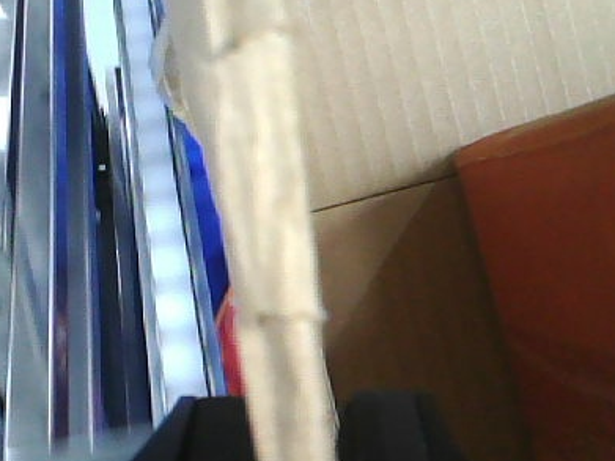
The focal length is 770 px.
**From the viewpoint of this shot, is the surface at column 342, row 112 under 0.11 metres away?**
No.

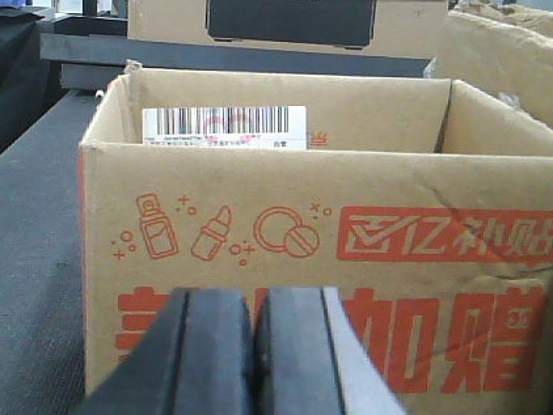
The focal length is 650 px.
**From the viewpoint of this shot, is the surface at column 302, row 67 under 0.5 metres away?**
No.

